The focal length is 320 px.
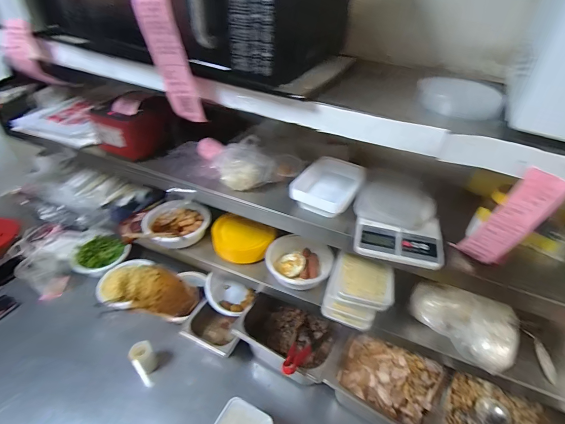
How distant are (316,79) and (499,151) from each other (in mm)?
315

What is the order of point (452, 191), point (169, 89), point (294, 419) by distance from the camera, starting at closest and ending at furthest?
1. point (169, 89)
2. point (452, 191)
3. point (294, 419)

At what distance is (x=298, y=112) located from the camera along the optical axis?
49.6 cm

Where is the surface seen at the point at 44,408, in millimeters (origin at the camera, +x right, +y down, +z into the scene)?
(-564, 468, 814)

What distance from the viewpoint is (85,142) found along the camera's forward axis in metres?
0.805

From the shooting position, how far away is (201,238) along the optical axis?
928mm

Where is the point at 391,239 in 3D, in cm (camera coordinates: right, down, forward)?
(20.3, 5.0, 57.2)

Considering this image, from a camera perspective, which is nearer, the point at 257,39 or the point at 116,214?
the point at 257,39

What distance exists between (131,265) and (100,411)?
40.2 centimetres

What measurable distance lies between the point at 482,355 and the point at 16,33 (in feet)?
3.624

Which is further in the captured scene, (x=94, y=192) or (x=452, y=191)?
(x=94, y=192)

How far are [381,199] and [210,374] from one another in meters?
0.650

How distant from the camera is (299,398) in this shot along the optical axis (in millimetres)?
901

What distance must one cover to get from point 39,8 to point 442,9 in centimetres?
80.2

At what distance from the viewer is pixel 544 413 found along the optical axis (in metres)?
0.738

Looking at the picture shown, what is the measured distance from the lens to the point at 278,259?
87.5 centimetres

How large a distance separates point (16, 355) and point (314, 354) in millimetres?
770

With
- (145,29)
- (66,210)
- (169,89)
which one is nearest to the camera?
(145,29)

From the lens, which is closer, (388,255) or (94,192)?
(388,255)

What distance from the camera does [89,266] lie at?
3.531 ft

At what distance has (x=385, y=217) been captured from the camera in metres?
0.604

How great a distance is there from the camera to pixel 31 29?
0.649 meters

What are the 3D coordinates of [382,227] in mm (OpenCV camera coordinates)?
(190, 29, 584)
